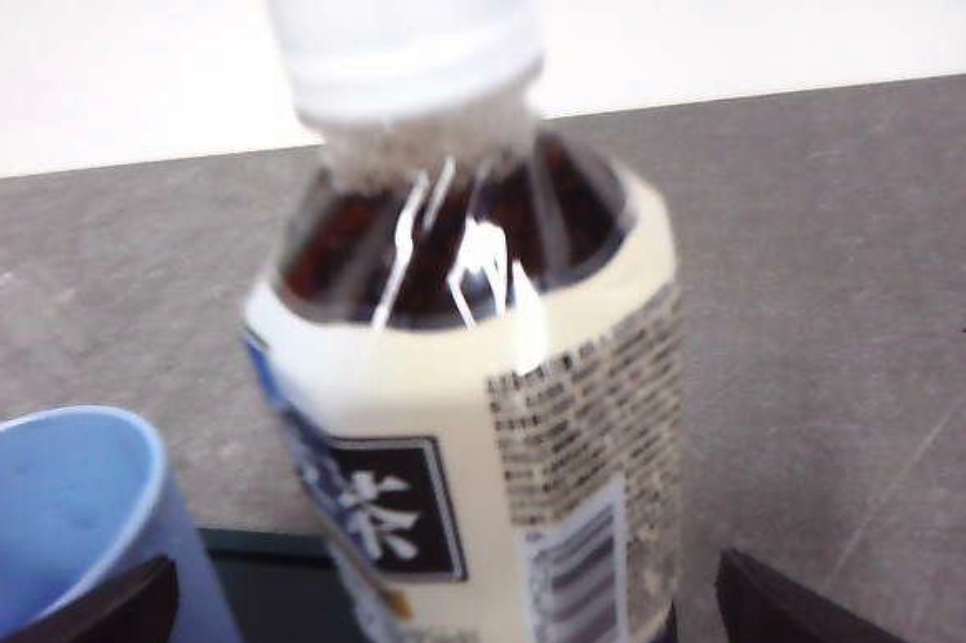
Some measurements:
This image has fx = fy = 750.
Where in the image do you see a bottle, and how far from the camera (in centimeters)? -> <476, 417>, 7.5cm
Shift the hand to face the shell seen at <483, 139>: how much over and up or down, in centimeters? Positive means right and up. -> not visible
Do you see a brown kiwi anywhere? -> nope
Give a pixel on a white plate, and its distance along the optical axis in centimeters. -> white plate not visible
